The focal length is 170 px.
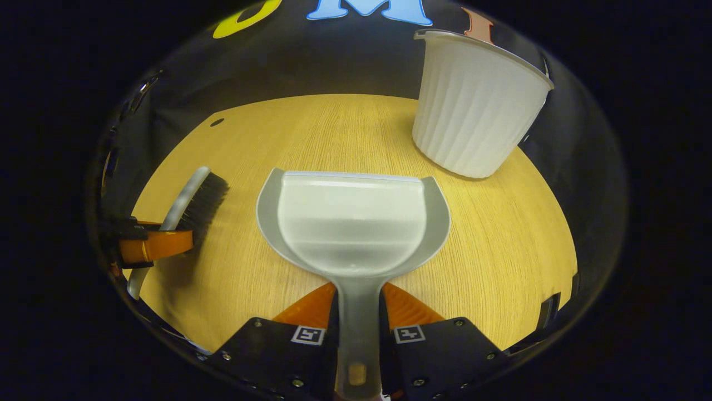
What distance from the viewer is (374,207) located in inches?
7.59

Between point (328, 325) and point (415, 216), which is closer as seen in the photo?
point (328, 325)

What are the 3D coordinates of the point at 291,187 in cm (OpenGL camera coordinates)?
(-8.0, 3.7, -19.6)

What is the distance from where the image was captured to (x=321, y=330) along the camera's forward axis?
0.066 metres

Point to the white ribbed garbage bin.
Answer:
(472, 106)

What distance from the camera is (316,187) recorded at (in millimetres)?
198

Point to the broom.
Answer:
(192, 200)

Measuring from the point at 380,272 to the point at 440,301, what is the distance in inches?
3.51

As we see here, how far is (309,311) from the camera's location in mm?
90

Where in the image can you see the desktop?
[501, 233]

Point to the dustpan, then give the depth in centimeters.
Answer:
(352,223), 18.3 centimeters

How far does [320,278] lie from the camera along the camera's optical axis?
6.37 inches

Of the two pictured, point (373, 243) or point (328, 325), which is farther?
point (373, 243)

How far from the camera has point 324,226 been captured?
0.180 m

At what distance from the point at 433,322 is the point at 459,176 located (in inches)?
10.42

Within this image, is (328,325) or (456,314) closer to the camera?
(328,325)

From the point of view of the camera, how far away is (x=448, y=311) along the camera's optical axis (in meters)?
0.140

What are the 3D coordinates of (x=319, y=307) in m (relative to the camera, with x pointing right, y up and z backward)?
(-0.026, -0.073, -0.095)

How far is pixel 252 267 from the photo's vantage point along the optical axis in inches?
6.35

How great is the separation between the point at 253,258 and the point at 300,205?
95 mm

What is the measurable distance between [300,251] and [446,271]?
0.547ft
